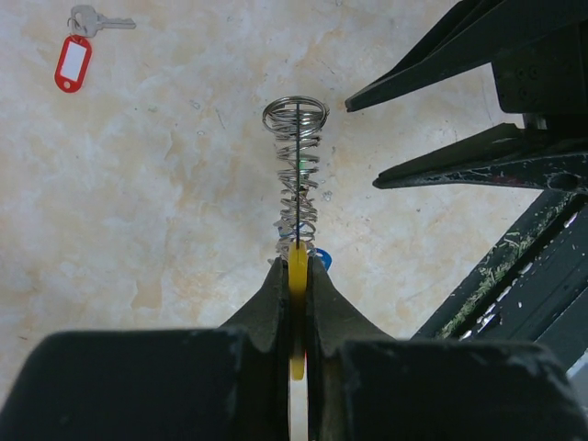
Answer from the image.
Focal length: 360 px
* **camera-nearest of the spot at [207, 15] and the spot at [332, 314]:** the spot at [332, 314]
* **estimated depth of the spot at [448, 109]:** 33.0 cm
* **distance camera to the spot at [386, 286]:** 36.1 cm
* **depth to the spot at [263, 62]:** 31.5 cm
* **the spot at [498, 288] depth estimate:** 37.5 cm
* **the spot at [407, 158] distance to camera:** 33.7 cm
